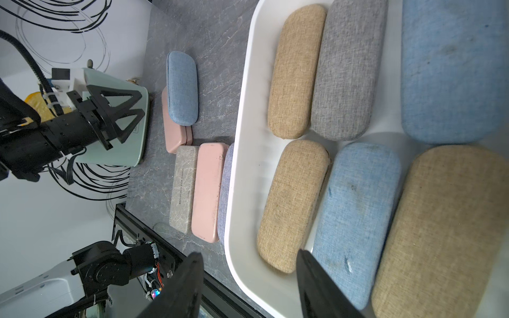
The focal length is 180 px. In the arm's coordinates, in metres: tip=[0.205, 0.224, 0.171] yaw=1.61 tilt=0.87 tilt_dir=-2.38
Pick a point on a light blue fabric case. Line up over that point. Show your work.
Light blue fabric case: pixel (359, 195)
Going straight down, the gripper lands at: (322, 223)
Gap right in the image: about 0.038 m
Gap up in the image: about 0.030 m
Image right, in the arm's axes = (cos(yaw), sin(yaw)) = (cos(1.61), sin(1.61)) = (-0.039, 0.999)
Image up, in the arm's axes = (-sin(yaw), cos(yaw)) = (-0.999, -0.039)
Move = gap right * image right + gap up * image up = 0.038 * (-0.039, 0.999) + 0.030 * (-0.999, -0.039) = (-0.031, 0.037) m
Goal = tip + move = (0.205, 0.224) + (-0.031, 0.037) = (0.174, 0.261) m
Distance to move = sqrt((-0.031)^2 + 0.037^2) = 0.048 m
Lined up to begin with (within 0.02 m)? 0.048 >= 0.02, so no
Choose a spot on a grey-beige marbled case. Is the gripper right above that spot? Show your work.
Grey-beige marbled case: pixel (184, 176)
Going straight down, the gripper lands at: (322, 223)
Gap right in the image: about -0.261 m
Gap up in the image: about 0.055 m
Image right, in the arm's axes = (cos(yaw), sin(yaw)) = (cos(1.61), sin(1.61)) = (-0.039, 0.999)
Image up, in the arm's axes = (-sin(yaw), cos(yaw)) = (-0.999, -0.039)
Move = gap right * image right + gap up * image up = -0.261 * (-0.039, 0.999) + 0.055 * (-0.999, -0.039) = (-0.045, -0.263) m
Goal = tip + move = (0.205, 0.224) + (-0.045, -0.263) = (0.160, -0.039) m
Distance to move = sqrt((-0.045)^2 + (-0.263)^2) = 0.267 m
Lined up (within 0.02 m)? 0.267 >= 0.02, so no
